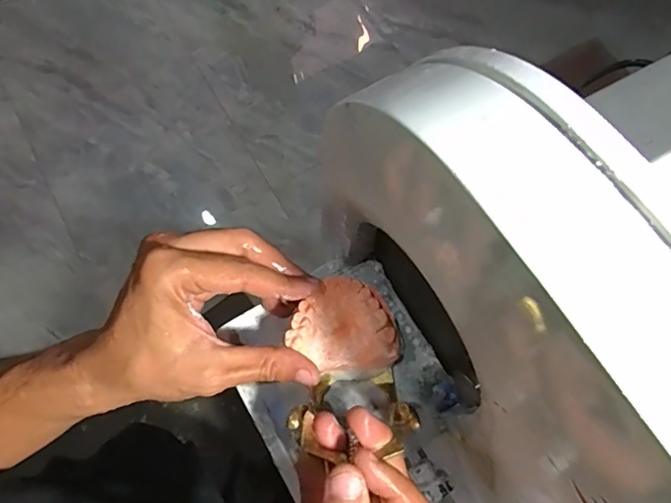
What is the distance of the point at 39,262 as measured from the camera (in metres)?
1.491

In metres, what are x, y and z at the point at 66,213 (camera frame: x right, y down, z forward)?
(-0.814, -0.116, 1.508)

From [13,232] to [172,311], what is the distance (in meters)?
1.502

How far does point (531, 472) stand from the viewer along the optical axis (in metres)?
0.217

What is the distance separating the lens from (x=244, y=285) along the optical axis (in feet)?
0.898

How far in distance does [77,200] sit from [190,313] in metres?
1.444

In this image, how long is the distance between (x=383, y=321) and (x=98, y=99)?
5.288 feet

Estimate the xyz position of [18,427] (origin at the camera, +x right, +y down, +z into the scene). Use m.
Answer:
(-0.191, 0.106, 0.300)

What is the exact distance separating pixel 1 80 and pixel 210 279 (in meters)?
1.748

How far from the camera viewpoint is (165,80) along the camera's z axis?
1.617 metres

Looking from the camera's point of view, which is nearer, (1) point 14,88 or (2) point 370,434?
(2) point 370,434

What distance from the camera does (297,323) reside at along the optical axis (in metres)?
0.291

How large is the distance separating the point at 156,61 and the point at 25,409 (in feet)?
5.527

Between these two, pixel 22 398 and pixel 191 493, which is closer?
pixel 22 398

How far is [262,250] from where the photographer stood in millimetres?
292

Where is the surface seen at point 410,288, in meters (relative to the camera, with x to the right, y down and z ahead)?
(0.050, 0.025, 0.334)

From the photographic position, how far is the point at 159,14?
1717 mm

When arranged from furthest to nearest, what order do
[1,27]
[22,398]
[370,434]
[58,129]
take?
[1,27], [58,129], [22,398], [370,434]

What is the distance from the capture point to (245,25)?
5.478 feet

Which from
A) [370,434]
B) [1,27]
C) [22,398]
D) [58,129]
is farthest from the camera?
[1,27]

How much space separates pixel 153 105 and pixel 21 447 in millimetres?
1446

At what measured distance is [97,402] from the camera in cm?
28.2

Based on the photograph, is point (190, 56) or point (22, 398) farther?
point (190, 56)
